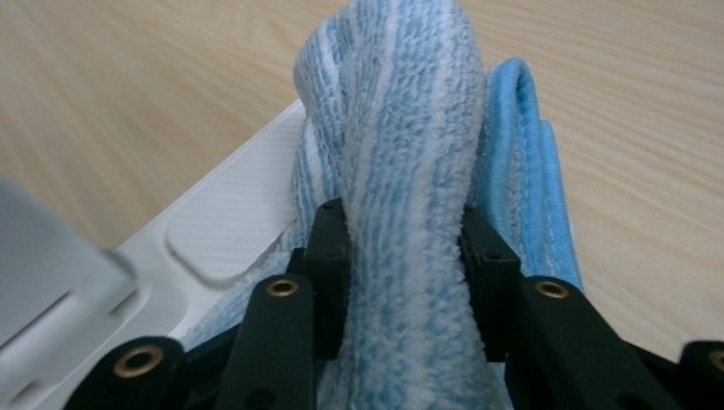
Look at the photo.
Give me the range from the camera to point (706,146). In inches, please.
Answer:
6.3
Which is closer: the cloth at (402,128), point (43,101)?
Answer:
cloth at (402,128)
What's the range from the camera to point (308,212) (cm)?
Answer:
10.3
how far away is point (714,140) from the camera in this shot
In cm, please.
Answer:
16.1
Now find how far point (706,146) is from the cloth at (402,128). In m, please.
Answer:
0.161
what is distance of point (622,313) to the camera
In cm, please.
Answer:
12.0
